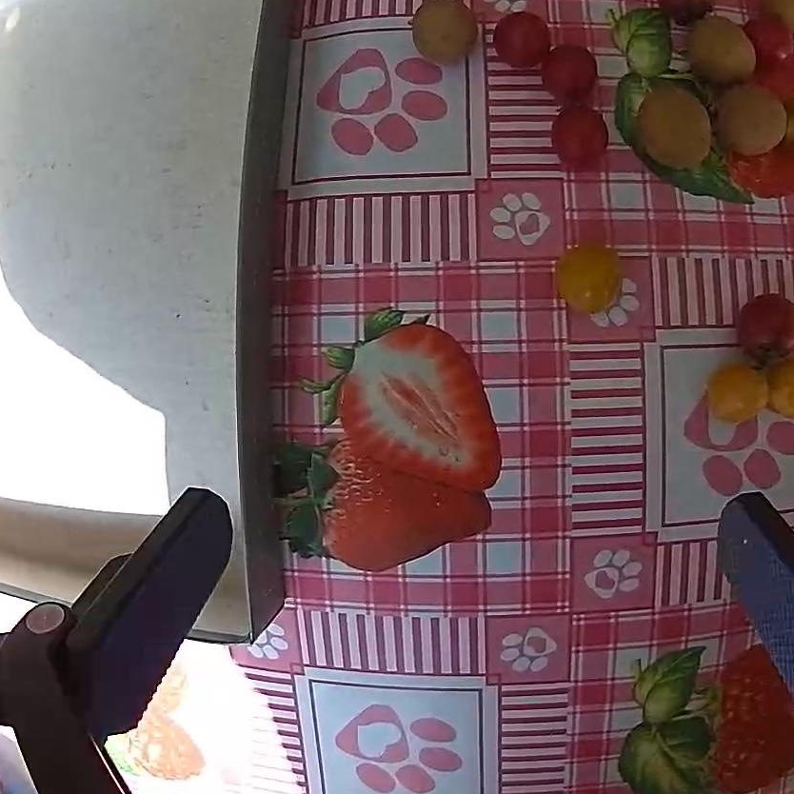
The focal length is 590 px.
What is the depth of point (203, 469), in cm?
19.3
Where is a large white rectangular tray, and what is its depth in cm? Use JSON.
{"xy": [86, 248], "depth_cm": 20.2}
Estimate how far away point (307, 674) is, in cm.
18.6
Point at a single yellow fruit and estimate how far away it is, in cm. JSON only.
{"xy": [587, 278], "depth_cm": 18.1}
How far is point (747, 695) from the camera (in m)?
0.177
